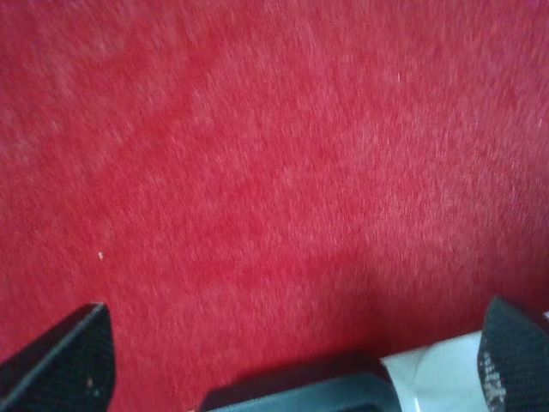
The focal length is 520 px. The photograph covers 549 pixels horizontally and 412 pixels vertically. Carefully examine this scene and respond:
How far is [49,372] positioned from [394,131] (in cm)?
22.8

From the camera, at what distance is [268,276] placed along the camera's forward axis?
11.58 inches

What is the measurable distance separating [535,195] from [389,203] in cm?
7.7

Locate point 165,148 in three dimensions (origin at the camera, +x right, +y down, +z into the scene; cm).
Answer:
(-6.4, -3.4, 29.2)

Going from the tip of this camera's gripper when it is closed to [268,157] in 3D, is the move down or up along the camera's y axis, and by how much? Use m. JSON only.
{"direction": "up", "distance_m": 0.059}

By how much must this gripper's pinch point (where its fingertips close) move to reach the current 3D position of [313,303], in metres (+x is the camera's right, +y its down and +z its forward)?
(0.016, 0.023, 0.169)

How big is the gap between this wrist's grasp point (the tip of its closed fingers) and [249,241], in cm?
17.1

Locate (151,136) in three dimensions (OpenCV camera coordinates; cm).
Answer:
(-7.2, -4.0, 29.1)

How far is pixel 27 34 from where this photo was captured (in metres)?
0.289

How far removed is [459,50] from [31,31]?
232mm

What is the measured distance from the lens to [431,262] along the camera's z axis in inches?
11.35

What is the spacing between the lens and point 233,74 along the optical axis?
286mm

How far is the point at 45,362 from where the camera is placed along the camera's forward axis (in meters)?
0.095

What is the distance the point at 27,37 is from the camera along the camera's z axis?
28.9cm

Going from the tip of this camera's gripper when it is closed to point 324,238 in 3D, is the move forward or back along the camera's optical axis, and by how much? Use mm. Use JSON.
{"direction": "forward", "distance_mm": 167}

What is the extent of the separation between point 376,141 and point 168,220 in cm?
12.4

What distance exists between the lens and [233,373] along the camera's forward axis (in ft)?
0.977

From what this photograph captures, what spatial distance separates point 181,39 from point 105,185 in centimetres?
9.1

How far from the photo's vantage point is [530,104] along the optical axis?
0.919ft

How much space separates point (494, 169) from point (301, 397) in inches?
6.29

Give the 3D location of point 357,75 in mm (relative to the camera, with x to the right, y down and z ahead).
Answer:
(42, -73, 283)

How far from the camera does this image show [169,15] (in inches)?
11.20
